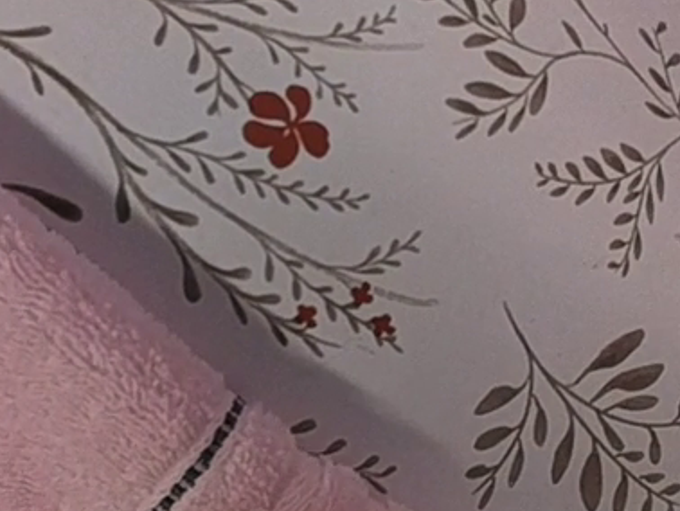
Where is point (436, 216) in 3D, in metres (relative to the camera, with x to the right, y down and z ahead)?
(0.017, -0.007, 0.107)

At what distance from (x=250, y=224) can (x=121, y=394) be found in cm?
3.5

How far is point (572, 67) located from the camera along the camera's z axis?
0.11m

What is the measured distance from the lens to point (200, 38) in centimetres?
10.0

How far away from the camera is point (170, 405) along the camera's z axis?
0.302ft

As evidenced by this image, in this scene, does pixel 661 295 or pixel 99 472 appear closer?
pixel 99 472

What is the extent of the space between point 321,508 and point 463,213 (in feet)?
0.18

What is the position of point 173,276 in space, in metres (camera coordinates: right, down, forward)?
(-0.028, 0.003, 0.101)

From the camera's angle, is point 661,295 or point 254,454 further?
point 661,295

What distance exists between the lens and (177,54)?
100mm

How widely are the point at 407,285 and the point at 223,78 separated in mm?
48

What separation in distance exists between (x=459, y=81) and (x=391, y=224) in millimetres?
29

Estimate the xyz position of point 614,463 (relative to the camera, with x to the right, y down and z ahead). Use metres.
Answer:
(0.058, 0.043, 0.115)

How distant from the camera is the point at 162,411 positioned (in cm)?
9.2

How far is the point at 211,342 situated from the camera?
0.10 metres

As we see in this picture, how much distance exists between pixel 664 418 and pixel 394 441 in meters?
0.06

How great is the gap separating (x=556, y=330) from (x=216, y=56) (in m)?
0.08

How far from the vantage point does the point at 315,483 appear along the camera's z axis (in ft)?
0.31

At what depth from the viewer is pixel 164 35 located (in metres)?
0.10

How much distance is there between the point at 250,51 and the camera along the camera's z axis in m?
0.10

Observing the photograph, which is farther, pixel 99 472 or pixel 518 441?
pixel 518 441
